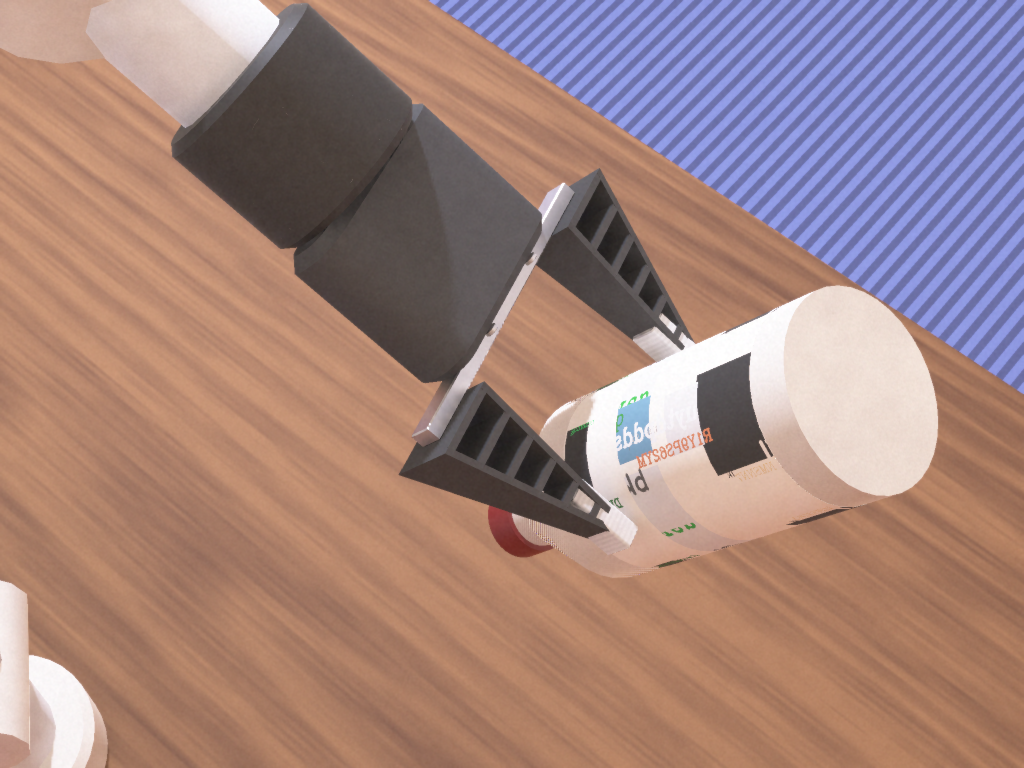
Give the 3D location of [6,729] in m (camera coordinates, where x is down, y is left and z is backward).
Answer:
(0.134, 0.196, -0.671)

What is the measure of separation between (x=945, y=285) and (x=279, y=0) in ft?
3.512

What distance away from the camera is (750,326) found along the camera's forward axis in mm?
555

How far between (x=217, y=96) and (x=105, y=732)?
1.224 feet

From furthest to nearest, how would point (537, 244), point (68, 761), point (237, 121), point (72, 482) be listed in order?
1. point (72, 482)
2. point (68, 761)
3. point (537, 244)
4. point (237, 121)

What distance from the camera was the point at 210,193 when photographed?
945mm

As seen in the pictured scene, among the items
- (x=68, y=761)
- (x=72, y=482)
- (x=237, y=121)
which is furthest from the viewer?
(x=72, y=482)

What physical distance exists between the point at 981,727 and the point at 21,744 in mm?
426

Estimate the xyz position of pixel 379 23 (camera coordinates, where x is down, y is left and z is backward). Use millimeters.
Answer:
(-209, 77, -1001)

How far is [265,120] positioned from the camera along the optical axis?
52.5 centimetres

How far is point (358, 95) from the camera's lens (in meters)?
0.537

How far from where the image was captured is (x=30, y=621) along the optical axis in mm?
826

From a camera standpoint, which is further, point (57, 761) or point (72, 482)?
point (72, 482)

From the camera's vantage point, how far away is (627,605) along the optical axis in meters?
0.827

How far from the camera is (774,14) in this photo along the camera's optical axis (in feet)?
6.792

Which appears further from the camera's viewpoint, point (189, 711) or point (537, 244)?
point (189, 711)

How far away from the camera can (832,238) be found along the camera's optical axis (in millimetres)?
1915

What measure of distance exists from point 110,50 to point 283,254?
0.397 metres

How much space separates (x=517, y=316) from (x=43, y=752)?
0.323 m

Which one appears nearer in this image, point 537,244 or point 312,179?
point 312,179

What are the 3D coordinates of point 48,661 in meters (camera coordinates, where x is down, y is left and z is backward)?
(0.126, 0.210, -0.783)

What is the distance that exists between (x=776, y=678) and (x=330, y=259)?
0.368 m

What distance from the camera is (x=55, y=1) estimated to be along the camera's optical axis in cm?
51.5
